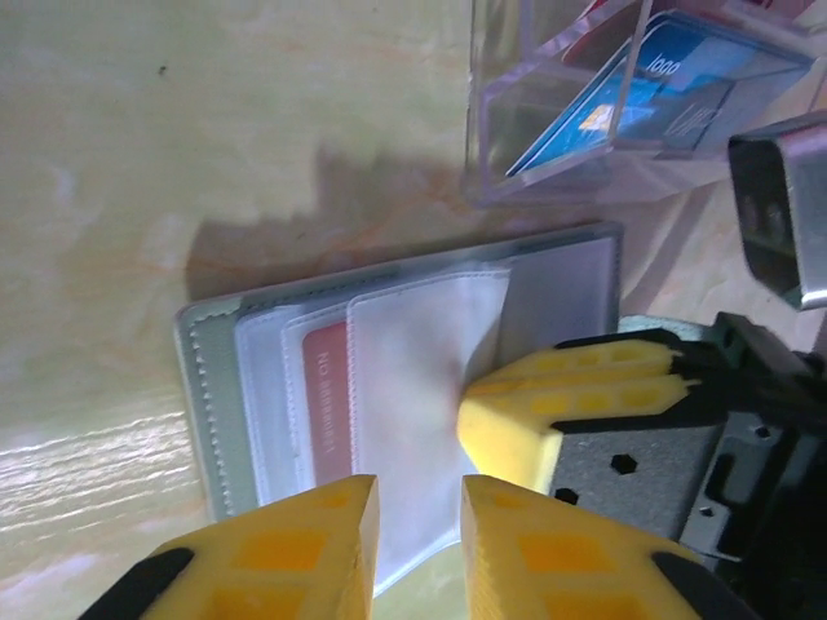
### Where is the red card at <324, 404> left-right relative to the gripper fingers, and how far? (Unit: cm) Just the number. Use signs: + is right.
-2.4

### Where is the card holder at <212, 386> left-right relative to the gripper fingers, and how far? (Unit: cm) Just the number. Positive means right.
-4.7

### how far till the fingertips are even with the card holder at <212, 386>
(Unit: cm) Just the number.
2.3

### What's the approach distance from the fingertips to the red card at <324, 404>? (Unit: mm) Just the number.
30

